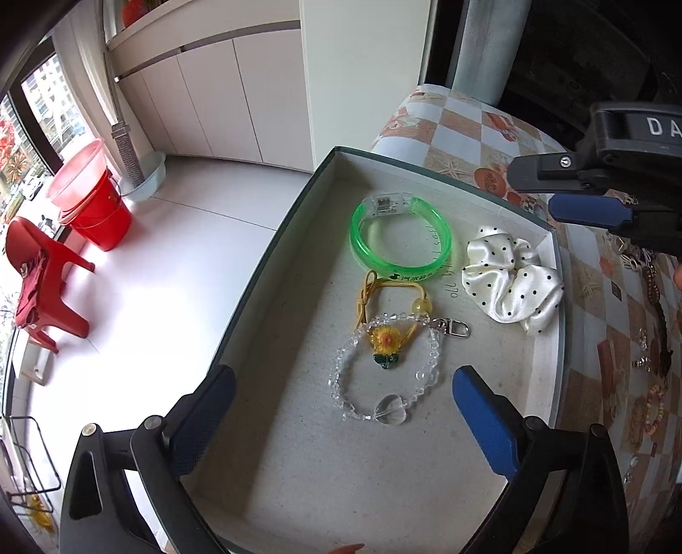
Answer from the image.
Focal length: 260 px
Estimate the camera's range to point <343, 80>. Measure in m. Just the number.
0.438

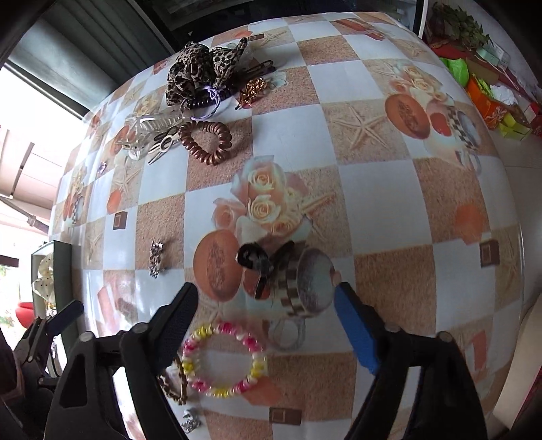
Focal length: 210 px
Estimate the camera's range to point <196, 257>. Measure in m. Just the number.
0.157

